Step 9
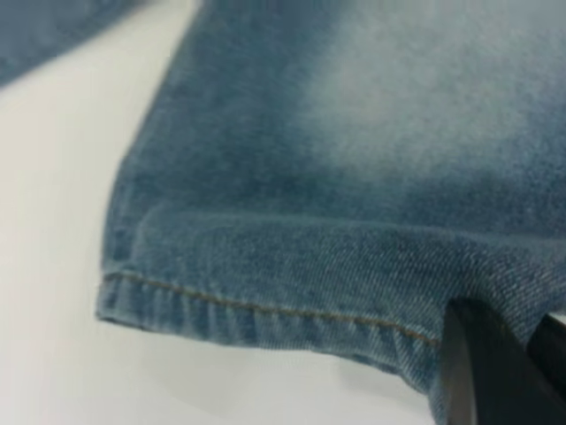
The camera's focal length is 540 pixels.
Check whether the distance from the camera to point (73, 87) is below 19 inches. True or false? true
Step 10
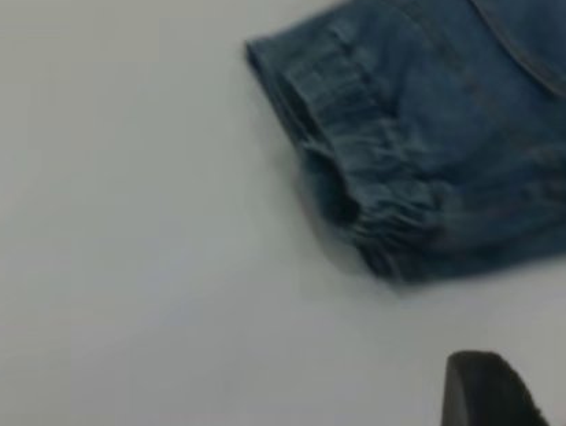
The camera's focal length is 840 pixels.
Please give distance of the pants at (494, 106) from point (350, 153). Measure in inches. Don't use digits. four inches
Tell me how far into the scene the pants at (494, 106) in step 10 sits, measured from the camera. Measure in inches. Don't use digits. twenty inches
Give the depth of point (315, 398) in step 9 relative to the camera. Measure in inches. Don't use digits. eleven inches
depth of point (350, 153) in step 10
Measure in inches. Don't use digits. nineteen inches
